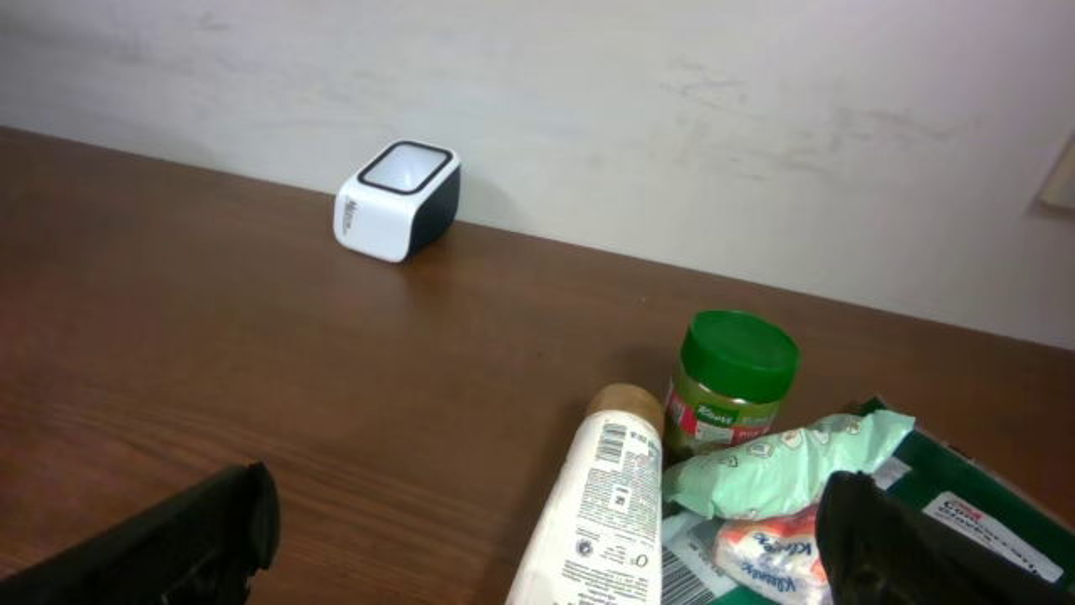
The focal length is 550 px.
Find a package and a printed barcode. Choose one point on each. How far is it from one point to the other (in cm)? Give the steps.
Package: pixel (760, 479), depth ≈ 26.1 cm
Printed barcode: pixel (677, 572), depth ≈ 26.3 cm
Offset in the image plane ≈ 6.0 cm
Depth offset = 26.3 − 26.1 = 0.2 cm
Straight-line distance = √(offset in the image plane² + depth offset²) = √(6.0² + 0.2²) = 6.0 cm
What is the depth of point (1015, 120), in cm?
47.9
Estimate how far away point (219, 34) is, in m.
0.619
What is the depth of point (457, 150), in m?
0.614
